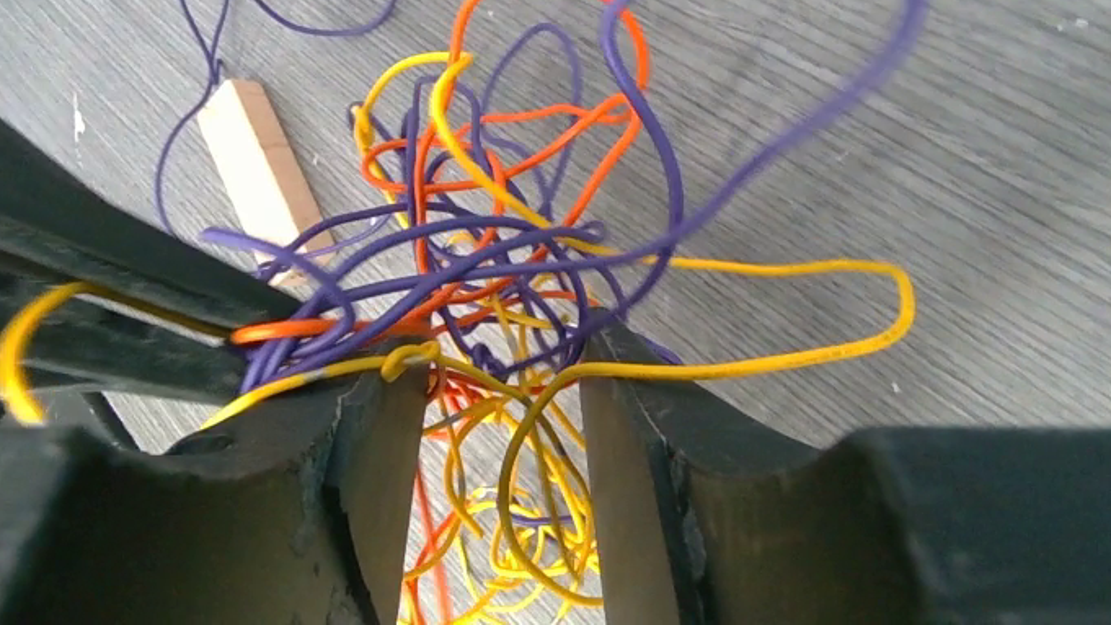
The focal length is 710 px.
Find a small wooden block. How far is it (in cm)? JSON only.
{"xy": [240, 126], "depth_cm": 25.2}
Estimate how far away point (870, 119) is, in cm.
15.8
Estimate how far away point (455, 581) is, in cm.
22.5
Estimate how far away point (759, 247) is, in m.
0.17
